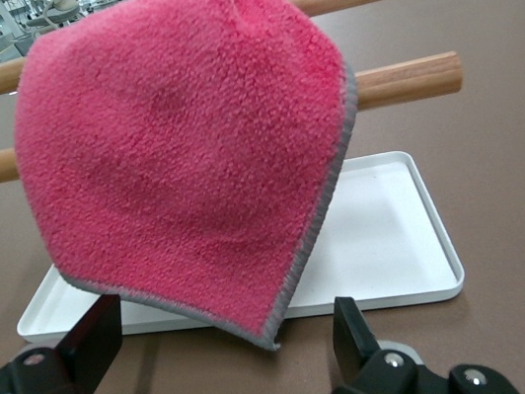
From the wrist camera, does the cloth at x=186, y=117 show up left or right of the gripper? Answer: With the gripper as reference, the cloth at x=186, y=117 sits to the left.
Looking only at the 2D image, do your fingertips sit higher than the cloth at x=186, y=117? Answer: No.
